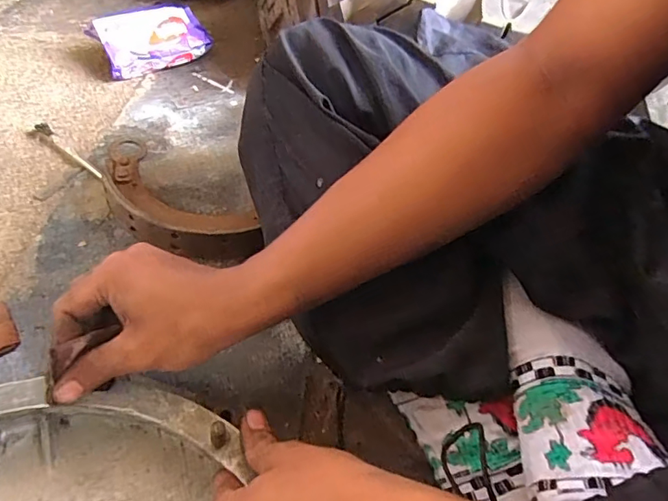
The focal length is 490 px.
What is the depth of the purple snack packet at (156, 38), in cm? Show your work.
Opposite edges: (84, 30), (212, 43)
Real size ≈ 19.0 cm
Size in pixels = sqrt((212 - 84)^2 + (43 - 30)^2) = 129 px
Distance from the camera = focal length * real size / size in pixels = 490 * 19.0 / 129 = 72.2 cm
